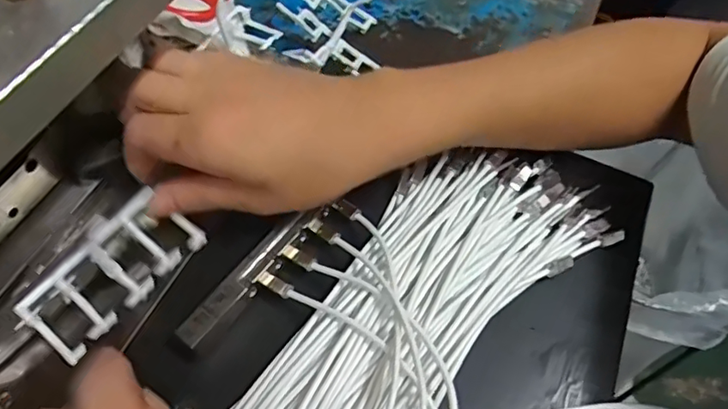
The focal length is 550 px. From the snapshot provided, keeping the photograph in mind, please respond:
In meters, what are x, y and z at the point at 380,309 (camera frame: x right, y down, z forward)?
(0.009, 0.057, 0.302)

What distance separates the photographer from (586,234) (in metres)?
0.352

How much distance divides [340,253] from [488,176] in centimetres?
11.1

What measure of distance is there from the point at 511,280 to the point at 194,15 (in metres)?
0.299

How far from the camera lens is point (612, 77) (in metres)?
0.347

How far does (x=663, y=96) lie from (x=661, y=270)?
70.1 cm

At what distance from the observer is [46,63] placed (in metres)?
0.177

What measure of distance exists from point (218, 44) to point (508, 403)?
307 mm

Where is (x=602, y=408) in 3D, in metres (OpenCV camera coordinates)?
(0.131, 0.112, 0.304)

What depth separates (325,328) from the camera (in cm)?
30.5

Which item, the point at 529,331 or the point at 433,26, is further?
the point at 433,26

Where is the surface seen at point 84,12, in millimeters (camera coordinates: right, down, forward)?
(-95, -65, 188)

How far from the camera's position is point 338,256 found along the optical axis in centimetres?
33.3

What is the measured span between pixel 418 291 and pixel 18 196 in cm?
23.9

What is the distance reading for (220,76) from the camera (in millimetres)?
296

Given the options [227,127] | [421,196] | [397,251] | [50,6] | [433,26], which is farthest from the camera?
[433,26]

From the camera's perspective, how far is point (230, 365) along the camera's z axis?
1.019ft

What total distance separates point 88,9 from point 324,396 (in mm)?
205

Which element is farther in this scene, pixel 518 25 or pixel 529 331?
pixel 518 25

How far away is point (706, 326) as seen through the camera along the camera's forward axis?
730 millimetres

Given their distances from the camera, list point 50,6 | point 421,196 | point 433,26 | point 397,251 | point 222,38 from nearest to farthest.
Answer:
point 50,6
point 397,251
point 421,196
point 222,38
point 433,26

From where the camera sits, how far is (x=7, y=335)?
28.2cm

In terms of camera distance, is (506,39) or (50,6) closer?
(50,6)
